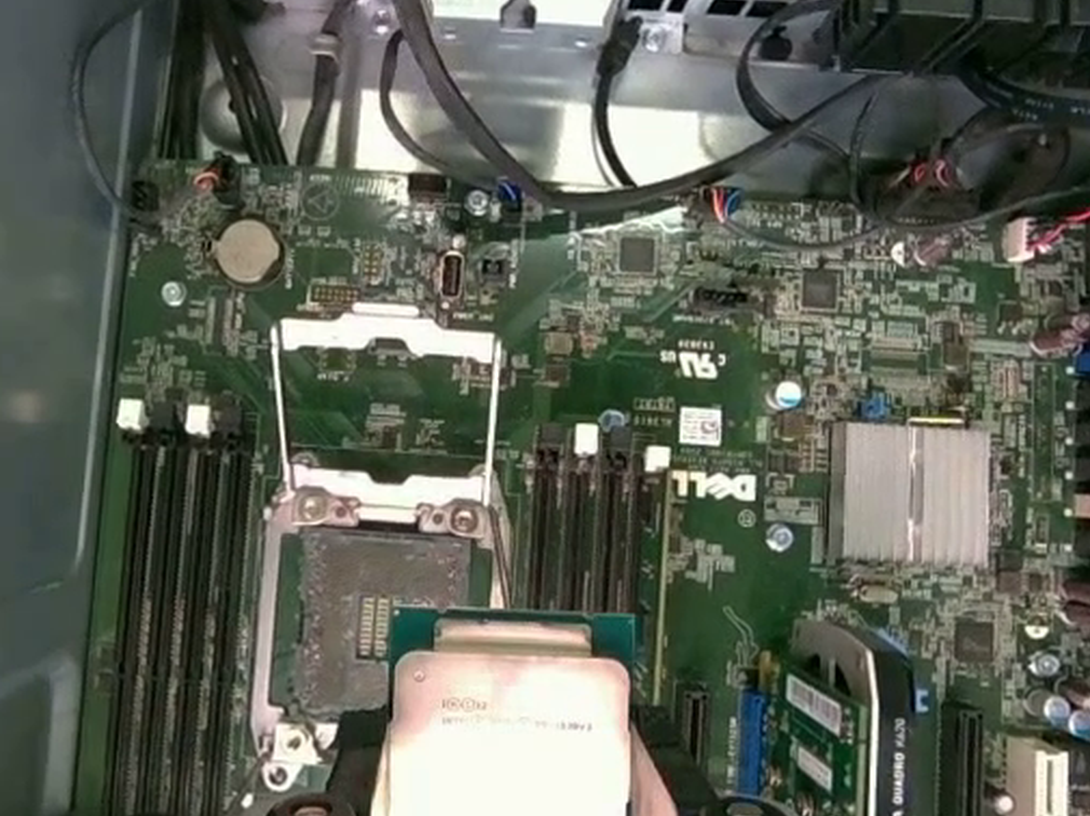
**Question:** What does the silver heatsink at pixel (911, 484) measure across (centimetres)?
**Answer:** roughly 4.7 centimetres

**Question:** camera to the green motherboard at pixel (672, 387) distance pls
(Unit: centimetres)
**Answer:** roughly 26.8 centimetres

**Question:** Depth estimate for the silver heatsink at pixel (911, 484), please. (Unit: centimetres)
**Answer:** roughly 25.6 centimetres

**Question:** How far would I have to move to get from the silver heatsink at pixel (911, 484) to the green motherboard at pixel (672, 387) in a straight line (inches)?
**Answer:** roughly 3.0 inches

